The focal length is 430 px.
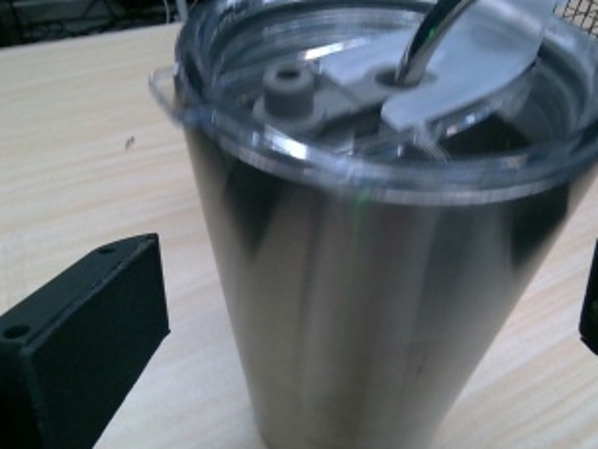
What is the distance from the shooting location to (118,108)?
1.230ft

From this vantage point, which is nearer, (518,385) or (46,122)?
(518,385)

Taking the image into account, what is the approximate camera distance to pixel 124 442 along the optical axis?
189mm

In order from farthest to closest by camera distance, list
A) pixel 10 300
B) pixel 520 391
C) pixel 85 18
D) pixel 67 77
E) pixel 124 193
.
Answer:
pixel 85 18, pixel 67 77, pixel 124 193, pixel 10 300, pixel 520 391

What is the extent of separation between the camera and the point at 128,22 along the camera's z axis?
205.8cm

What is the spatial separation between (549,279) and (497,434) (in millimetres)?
103

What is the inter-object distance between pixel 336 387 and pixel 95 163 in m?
0.277

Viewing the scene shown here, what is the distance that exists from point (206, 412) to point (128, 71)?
0.345 meters

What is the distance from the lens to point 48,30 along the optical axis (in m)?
1.999

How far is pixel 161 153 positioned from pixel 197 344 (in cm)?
16.6

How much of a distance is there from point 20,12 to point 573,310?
2.445 m

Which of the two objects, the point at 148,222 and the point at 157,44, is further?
the point at 157,44

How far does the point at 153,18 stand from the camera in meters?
2.086

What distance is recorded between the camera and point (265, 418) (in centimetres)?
16.2

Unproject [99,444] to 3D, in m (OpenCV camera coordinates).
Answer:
(-0.085, 0.094, 0.189)

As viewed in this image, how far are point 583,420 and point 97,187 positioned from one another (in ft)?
1.040

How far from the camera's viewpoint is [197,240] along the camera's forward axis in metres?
0.268

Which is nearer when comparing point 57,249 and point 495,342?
point 495,342

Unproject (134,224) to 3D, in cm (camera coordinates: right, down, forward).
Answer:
(-10.4, 0.0, 27.9)

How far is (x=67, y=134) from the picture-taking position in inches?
13.78

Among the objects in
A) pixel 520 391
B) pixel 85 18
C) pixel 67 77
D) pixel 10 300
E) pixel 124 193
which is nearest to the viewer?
pixel 520 391

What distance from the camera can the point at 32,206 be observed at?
293mm

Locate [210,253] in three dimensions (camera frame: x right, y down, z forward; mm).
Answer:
(-52, 18, 261)
